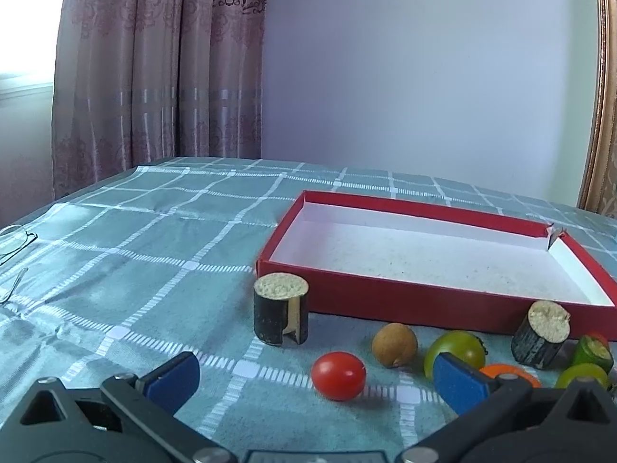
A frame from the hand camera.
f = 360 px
- grip width for the brown longan located at x=393, y=346: 1 inch
- grip width for the red tomato located at x=337, y=376: 1 inch
- Distance (the red box located at x=441, y=300, the brown longan located at x=393, y=346): 2 inches
- the red tomato located at x=337, y=376 camera depth: 7 inches
